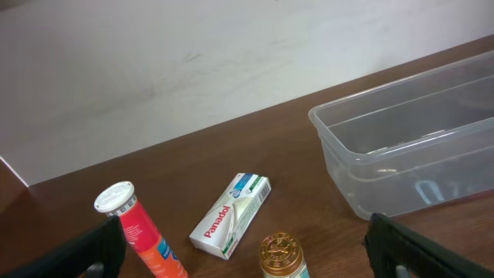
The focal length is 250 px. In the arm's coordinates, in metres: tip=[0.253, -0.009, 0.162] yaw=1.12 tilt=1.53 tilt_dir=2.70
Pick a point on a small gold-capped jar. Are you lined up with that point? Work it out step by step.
Small gold-capped jar: at (282, 259)
Where the gripper would land if lowered straight down: below the image
Offset right in the image: about -0.002 m
Offset up in the image: about 0.067 m
Image right, in the arm's axes = (cos(yaw), sin(yaw)) = (cos(1.12), sin(1.12)) = (0.436, 0.900)
Image up, in the arm's axes = (-sin(yaw), cos(yaw)) = (-0.900, 0.436)
Move = offset right * image right + offset up * image up = -0.002 * (0.436, 0.900) + 0.067 * (-0.900, 0.436) = (-0.061, 0.027) m
Target = tip + move = (0.253, -0.009) + (-0.061, 0.027) = (0.192, 0.018) m
Distance to move = sqrt((-0.061)^2 + 0.027^2) = 0.067 m
Lined up (within 0.02 m)? 0.067 >= 0.02, so no
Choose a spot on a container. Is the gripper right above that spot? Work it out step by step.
Container: at (405, 132)
Where the gripper would land if lowered straight down: below the image
Offset right in the image: about 0.193 m
Offset up in the image: about 0.250 m
Image right, in the arm's axes = (cos(yaw), sin(yaw)) = (cos(1.12), sin(1.12)) = (0.436, 0.900)
Image up, in the arm's axes = (-sin(yaw), cos(yaw)) = (-0.900, 0.436)
Move = offset right * image right + offset up * image up = 0.193 * (0.436, 0.900) + 0.250 * (-0.900, 0.436) = (-0.141, 0.283) m
Target = tip + move = (0.253, -0.009) + (-0.141, 0.283) = (0.112, 0.274) m
Distance to move = sqrt((-0.141)^2 + 0.283^2) = 0.316 m
Lined up (within 0.02 m)? 0.316 >= 0.02, so no
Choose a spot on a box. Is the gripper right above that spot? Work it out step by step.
Box: at (218, 232)
Where the gripper would land if lowered straight down: below the image
Offset right in the image: about -0.075 m
Offset up in the image: about 0.135 m
Image right, in the arm's axes = (cos(yaw), sin(yaw)) = (cos(1.12), sin(1.12)) = (0.436, 0.900)
Image up, in the arm's axes = (-sin(yaw), cos(yaw)) = (-0.900, 0.436)
Move = offset right * image right + offset up * image up = -0.075 * (0.436, 0.900) + 0.135 * (-0.900, 0.436) = (-0.154, -0.009) m
Target = tip + move = (0.253, -0.009) + (-0.154, -0.009) = (0.099, -0.018) m
Distance to move = sqrt((-0.154)^2 + (-0.009)^2) = 0.154 m
Lined up (within 0.02 m)? 0.154 >= 0.02, so no
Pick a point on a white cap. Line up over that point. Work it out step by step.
White cap: at (113, 197)
Where the gripper would land if lowered straight down: below the image
Offset right in the image: about -0.121 m
Offset up in the image: about 0.086 m
Image right, in the arm's axes = (cos(yaw), sin(yaw)) = (cos(1.12), sin(1.12)) = (0.436, 0.900)
Image up, in the arm's axes = (-sin(yaw), cos(yaw)) = (-0.900, 0.436)
Move = offset right * image right + offset up * image up = -0.121 * (0.436, 0.900) + 0.086 * (-0.900, 0.436) = (-0.130, -0.071) m
Target = tip + move = (0.253, -0.009) + (-0.130, -0.071) = (0.123, -0.080) m
Distance to move = sqrt((-0.130)^2 + (-0.071)^2) = 0.148 m
Already lined up (within 0.02 m)? 0.148 >= 0.02, so no
